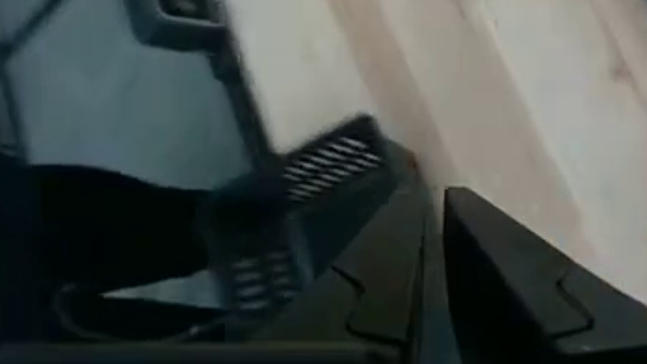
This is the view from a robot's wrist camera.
| greater camera distance (the spot at pixel column 10, row 97, the spot at pixel column 212, row 223) | the spot at pixel column 10, row 97 |
| estimated depth of the spot at pixel column 119, row 28 | 183 cm |
| measured depth of the spot at pixel column 225, row 233 | 31 cm |
| camera-to-spot at pixel column 272, row 197 distance | 31 cm |
| true distance the spot at pixel column 272, row 197 to the spot at pixel column 119, row 28 | 168 cm |
| camera-nearest of the spot at pixel column 644, row 30 and the spot at pixel column 166, row 17 | the spot at pixel column 644, row 30 |
| the spot at pixel column 644, row 30 → the spot at pixel column 166, row 17 length | 24 cm |
| spatial distance the spot at pixel column 10, row 97 to the spot at pixel column 212, row 223 | 219 cm |
